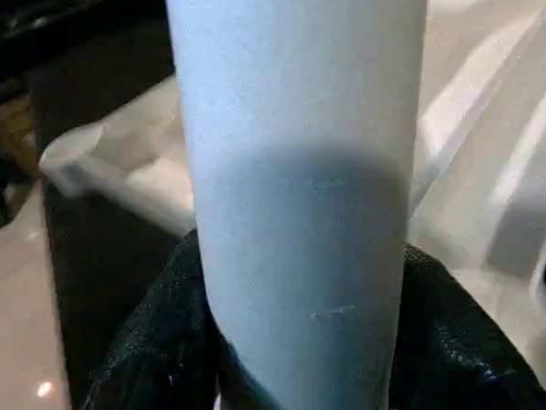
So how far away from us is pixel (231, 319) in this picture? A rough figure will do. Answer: 0.07 m
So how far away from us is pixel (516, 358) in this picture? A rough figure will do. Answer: 0.06 m
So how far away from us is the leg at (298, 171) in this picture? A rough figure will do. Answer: 0.06 m
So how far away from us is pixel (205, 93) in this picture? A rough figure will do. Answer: 0.06 m
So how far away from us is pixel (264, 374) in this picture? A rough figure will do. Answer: 0.07 m
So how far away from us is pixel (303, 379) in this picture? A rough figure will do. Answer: 0.07 m
